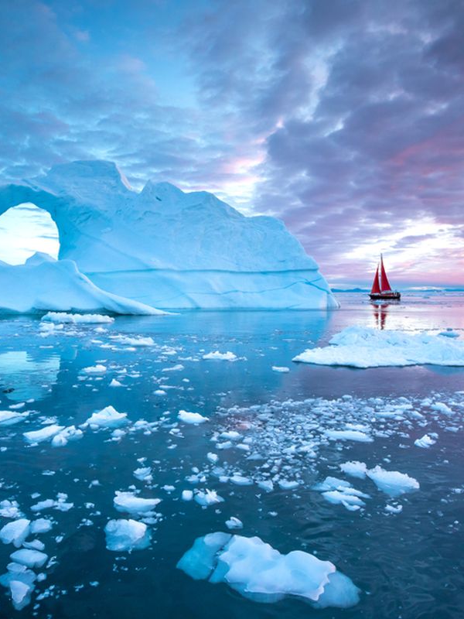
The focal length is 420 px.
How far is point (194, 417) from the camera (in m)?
4.80
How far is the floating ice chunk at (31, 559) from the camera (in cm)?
229.1
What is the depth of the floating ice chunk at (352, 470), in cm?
344.3
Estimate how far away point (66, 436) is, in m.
4.18
